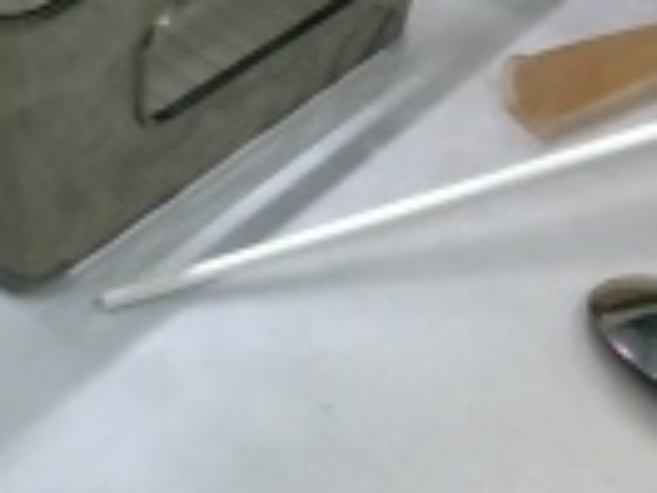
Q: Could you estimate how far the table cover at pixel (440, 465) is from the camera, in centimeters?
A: roughly 22.5cm
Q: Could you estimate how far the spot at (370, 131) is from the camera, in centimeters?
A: roughly 29.0cm
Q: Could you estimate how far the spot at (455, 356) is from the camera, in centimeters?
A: roughly 24.4cm
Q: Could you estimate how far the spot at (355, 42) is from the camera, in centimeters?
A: roughly 29.3cm
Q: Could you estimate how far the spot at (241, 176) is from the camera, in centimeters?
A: roughly 27.2cm
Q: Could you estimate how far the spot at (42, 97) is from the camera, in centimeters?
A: roughly 19.7cm
